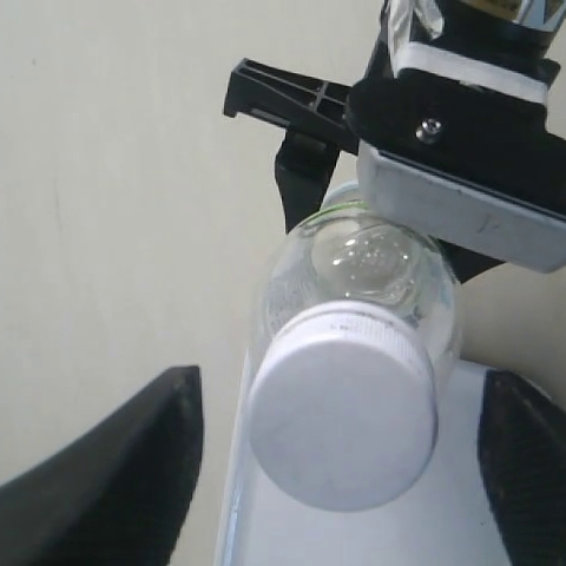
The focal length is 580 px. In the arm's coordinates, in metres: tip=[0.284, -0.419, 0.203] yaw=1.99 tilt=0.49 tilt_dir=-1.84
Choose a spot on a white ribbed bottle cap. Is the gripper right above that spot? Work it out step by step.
White ribbed bottle cap: at (344, 419)
Going straight down, the gripper lands at: (349, 412)
Gap right in the image ≈ 0.003 m
Gap up in the image ≈ 0.002 m
Image right, in the arm's axes = (cos(yaw), sin(yaw)) = (cos(1.99), sin(1.99)) = (-0.407, 0.913)
Image up, in the arm's axes = (-sin(yaw), cos(yaw)) = (-0.913, -0.407)
Move = gap right × image right + gap up × image up = 0.003 × (-0.407, 0.913) + 0.002 × (-0.913, -0.407) = (-0.003, 0.002) m
New position = tip + move = (0.284, -0.419) + (-0.003, 0.002) = (0.281, -0.417) m
Length of the move = √((-0.003)² + 0.002²) = 0.004 m
Lined up (within 0.02 m)? 0.004 < 0.02, so yes
